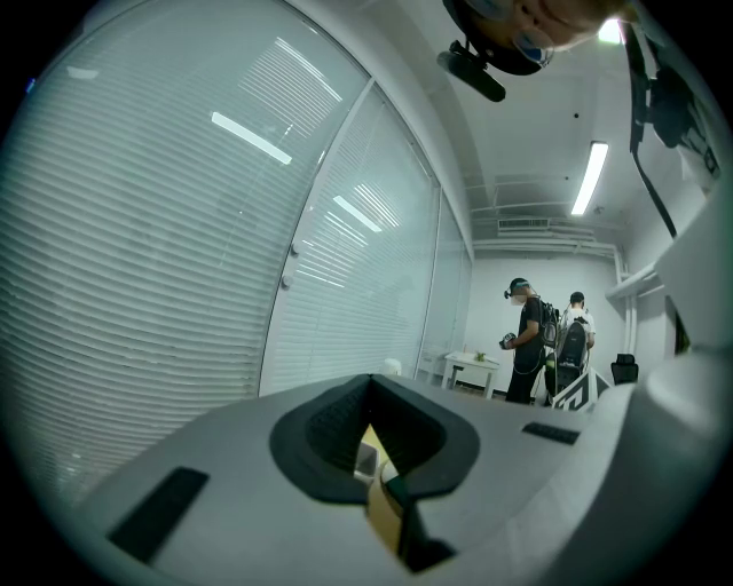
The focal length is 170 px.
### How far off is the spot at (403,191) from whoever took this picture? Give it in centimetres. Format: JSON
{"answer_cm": 86.6}

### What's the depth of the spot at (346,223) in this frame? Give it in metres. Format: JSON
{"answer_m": 0.597}

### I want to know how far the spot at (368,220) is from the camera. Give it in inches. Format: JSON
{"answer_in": 26.7}

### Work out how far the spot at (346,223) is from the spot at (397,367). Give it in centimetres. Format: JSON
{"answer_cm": 50.8}

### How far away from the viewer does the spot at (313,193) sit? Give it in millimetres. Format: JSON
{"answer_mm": 462}

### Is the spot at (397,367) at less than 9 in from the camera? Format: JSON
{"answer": false}

